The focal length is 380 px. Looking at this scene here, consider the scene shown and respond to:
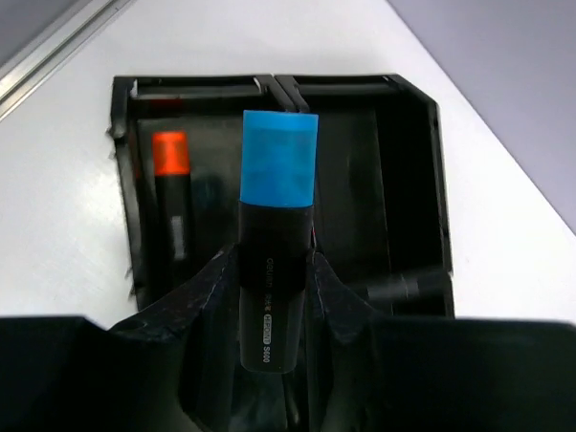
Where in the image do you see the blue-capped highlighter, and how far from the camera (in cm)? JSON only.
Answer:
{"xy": [279, 169], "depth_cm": 12.1}

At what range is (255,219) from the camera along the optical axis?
12.8 centimetres

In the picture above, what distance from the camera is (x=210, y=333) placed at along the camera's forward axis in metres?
0.09

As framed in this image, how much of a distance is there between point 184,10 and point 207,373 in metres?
0.32

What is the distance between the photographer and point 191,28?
316mm

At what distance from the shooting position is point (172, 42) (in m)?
0.31

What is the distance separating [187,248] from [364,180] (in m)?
0.18

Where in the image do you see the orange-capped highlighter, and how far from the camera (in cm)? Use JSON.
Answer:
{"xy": [173, 201], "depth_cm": 29.4}

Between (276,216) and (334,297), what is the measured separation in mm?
42

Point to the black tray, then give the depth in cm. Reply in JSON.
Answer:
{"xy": [440, 183], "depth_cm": 30.2}

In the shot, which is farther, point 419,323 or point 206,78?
point 206,78

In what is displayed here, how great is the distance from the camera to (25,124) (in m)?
0.28

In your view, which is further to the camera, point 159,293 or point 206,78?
point 206,78

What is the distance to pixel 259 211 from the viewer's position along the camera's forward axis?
4.99 inches

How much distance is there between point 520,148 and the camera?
413 mm

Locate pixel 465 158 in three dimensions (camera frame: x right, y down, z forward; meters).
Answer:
(0.193, -0.063, 0.406)

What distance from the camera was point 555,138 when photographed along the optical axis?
0.37 metres

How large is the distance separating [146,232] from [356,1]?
0.30m

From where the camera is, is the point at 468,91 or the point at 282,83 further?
the point at 468,91

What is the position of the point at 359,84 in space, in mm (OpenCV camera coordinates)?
(61, -112, 320)
